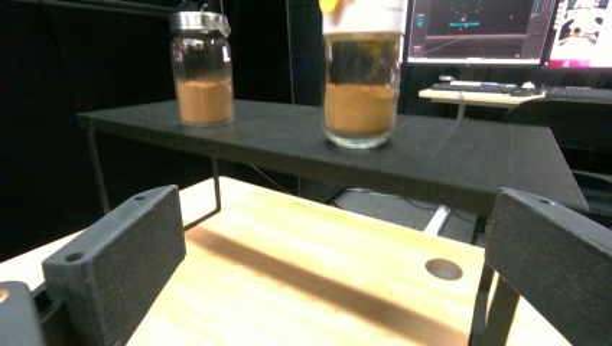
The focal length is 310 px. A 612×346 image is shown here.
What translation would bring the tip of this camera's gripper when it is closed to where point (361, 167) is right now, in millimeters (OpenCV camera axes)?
(27, -10, 90)

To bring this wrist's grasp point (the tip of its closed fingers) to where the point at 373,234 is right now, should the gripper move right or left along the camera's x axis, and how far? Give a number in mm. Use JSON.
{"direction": "right", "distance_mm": 82}

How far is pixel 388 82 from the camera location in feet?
0.76

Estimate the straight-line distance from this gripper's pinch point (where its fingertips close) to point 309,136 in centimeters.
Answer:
17.1

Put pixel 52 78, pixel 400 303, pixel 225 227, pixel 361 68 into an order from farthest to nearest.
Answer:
pixel 52 78, pixel 225 227, pixel 400 303, pixel 361 68

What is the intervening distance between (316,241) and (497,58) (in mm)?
2027

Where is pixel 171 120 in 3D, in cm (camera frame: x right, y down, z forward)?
(-14.8, -5.8, 34.4)

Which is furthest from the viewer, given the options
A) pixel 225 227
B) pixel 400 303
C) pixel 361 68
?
pixel 225 227

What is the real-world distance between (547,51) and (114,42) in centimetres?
214.5

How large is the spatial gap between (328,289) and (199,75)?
24.9cm

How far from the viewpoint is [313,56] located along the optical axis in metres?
1.87

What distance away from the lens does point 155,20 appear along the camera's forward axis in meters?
1.25

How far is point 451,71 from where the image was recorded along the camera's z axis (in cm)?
208.6

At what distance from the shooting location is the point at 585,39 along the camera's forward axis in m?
1.62

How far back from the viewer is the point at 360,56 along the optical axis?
219mm

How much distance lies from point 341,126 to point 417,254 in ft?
0.74

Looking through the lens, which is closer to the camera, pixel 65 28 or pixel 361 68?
pixel 361 68

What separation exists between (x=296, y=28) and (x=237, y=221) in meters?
1.70

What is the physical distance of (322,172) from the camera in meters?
0.22

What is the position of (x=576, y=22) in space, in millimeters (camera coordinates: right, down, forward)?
(1409, -783, 1623)

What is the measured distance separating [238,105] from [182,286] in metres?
0.24

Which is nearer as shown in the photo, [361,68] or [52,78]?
[361,68]

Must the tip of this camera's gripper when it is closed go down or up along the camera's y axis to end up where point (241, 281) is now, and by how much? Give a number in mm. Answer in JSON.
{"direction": "down", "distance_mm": 107}

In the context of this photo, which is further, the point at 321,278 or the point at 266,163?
the point at 321,278

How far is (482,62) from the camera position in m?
1.92

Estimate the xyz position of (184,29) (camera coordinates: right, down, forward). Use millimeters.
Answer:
(-114, -134, 292)

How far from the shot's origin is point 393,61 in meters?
0.23
